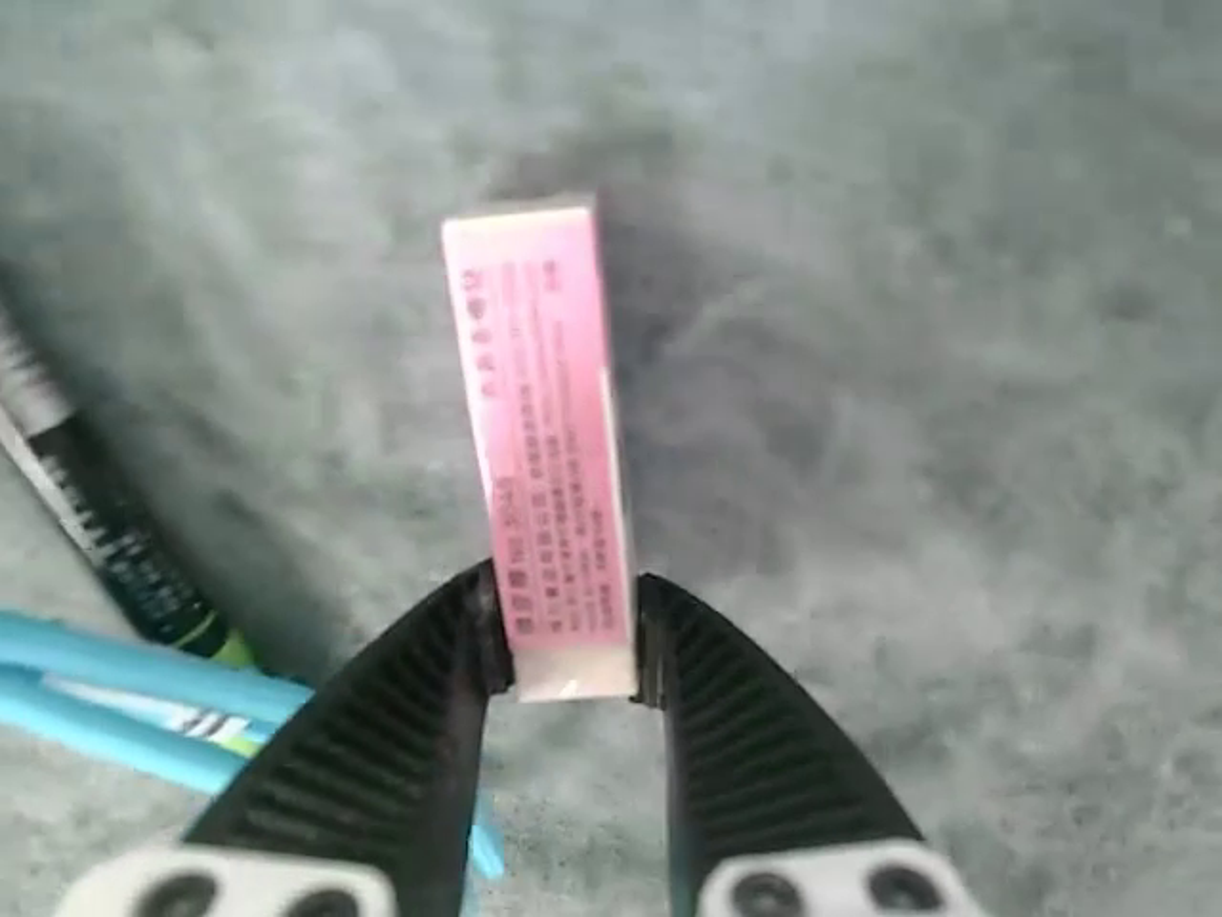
(1) For this photo, is the pink eraser at [543, 421] or the pen at [107, 526] closer to the camera? Tell me briefly.
Solution: The pink eraser sits closer.
(2) To pick up the pink eraser at [543, 421], how wide is it across? Tell me briefly.
Solution: 0.7 inches
